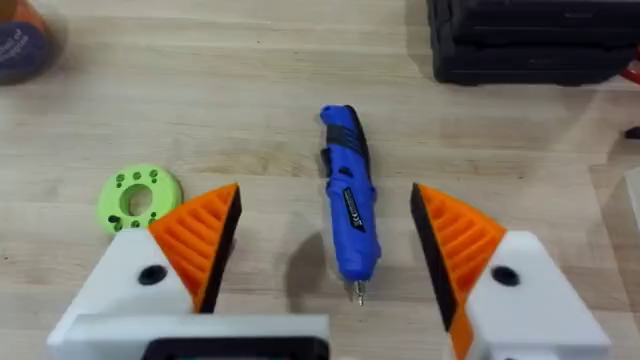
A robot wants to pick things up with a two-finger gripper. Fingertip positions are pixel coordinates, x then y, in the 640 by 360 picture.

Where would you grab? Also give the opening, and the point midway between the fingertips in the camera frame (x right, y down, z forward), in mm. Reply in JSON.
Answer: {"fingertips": [[317, 194], [382, 186]], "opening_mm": 77, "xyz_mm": [30, 19, 422]}

